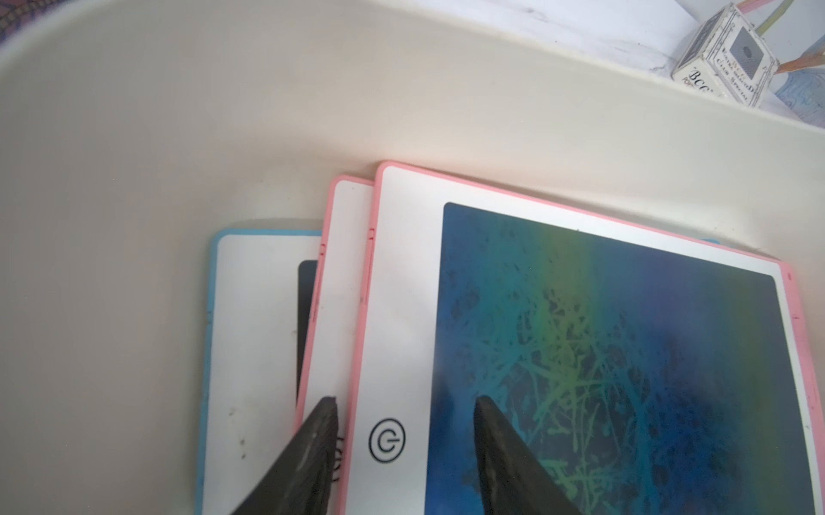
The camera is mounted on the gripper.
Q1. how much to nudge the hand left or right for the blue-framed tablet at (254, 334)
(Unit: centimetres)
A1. 5.4 to the left

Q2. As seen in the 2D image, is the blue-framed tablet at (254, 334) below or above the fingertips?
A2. above

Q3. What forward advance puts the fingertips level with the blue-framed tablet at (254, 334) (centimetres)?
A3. 1.5

